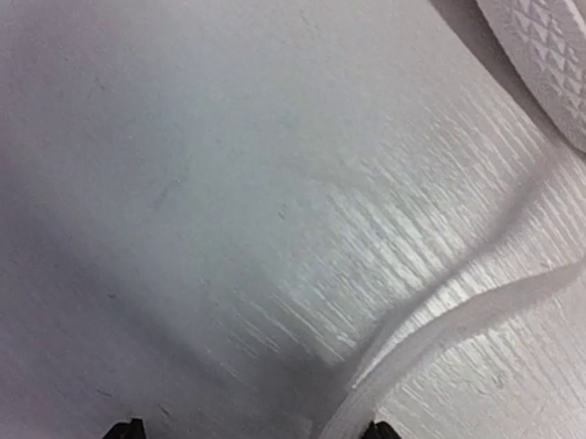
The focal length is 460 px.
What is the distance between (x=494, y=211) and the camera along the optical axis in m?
0.093

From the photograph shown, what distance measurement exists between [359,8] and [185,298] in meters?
0.067

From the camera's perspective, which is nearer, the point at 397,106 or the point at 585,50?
the point at 585,50

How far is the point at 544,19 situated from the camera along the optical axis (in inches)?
2.62

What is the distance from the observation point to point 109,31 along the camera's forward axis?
81 mm

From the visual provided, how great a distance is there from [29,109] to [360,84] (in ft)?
0.219

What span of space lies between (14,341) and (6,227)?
26mm

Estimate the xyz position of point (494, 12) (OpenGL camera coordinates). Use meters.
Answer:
(0.039, 0.038, -0.076)

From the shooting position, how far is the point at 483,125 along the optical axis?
0.295ft

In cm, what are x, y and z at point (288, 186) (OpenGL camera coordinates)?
(-0.1, 0.6, -8.8)

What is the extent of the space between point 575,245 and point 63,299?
0.115 m

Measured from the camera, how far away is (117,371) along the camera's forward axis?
0.090m

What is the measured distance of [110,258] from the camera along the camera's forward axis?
0.285ft

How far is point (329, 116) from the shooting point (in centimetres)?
8.7

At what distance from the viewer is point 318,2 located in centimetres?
8.3

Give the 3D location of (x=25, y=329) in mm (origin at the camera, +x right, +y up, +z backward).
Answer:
(-58, -24, -87)

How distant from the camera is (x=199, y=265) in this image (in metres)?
0.089

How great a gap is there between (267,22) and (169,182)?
3.6 cm

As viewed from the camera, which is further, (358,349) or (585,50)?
(358,349)

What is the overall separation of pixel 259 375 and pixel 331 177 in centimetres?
4.3
